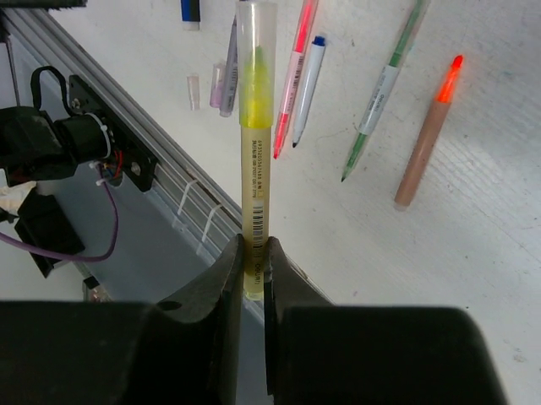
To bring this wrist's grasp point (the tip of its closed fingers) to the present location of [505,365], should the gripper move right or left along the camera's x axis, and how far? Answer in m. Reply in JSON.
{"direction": "right", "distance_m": 0.029}

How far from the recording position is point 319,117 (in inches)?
10.39

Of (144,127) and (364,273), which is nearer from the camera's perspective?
(364,273)

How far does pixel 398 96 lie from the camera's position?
0.222 meters

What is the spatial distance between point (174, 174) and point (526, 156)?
361mm

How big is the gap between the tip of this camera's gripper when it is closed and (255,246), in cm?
1.2

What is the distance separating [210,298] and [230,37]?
0.849 ft

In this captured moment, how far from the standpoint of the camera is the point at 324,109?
0.259 meters

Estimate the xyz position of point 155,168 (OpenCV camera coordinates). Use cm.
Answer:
(-15.7, -5.3, 44.9)

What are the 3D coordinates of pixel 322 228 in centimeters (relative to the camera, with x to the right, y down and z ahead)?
(4.8, 1.9, 30.7)

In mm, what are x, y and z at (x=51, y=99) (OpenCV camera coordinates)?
(-380, -186, 566)

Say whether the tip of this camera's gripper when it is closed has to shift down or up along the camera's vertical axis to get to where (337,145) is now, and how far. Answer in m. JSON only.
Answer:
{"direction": "up", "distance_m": 0.066}

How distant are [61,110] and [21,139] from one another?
22.1cm

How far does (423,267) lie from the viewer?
0.848ft

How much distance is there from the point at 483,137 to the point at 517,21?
0.203 feet

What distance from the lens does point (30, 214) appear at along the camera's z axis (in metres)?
0.711

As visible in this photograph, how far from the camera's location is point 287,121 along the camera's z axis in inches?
11.02

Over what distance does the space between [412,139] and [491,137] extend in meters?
0.046

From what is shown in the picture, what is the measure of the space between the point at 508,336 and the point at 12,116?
0.520 m

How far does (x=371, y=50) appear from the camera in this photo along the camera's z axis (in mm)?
221

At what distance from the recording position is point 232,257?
115 mm

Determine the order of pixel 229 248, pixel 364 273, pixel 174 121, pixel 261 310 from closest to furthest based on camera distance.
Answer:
pixel 229 248 < pixel 364 273 < pixel 174 121 < pixel 261 310

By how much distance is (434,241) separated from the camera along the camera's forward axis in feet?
0.803

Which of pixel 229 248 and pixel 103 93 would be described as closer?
pixel 229 248

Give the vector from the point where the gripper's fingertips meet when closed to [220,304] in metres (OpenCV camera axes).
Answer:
(-0.006, 0.006, -0.072)

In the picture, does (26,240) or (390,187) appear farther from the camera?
(26,240)

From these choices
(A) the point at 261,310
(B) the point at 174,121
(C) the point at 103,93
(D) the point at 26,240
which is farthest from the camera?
(D) the point at 26,240
